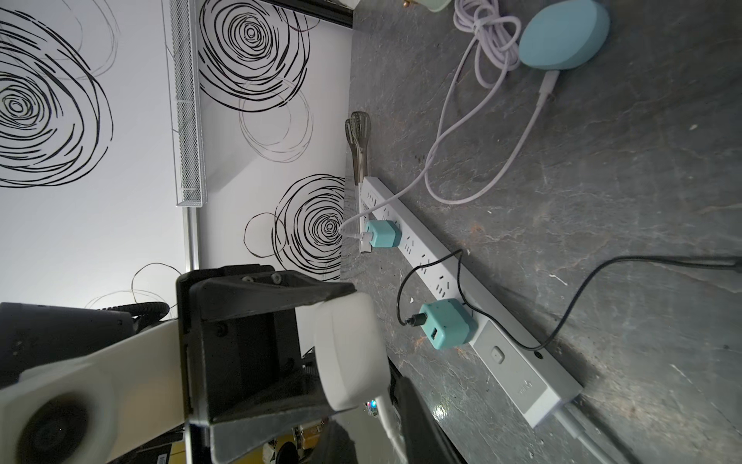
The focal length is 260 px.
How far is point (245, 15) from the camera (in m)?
0.641
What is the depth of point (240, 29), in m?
0.642
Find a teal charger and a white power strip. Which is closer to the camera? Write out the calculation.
Teal charger: at (449, 326), depth ≈ 28.9 cm
White power strip: at (537, 384), depth ≈ 22.6 cm
Depths: 22.6 < 28.9
Closer to the camera: white power strip
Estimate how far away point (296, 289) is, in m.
0.125
